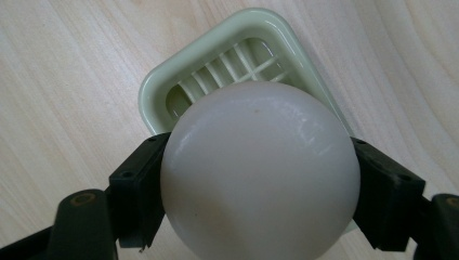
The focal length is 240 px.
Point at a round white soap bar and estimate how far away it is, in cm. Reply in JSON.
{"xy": [260, 172], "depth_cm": 7.2}
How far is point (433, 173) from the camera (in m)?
0.14
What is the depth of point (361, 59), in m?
0.14
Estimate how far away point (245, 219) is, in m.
0.07
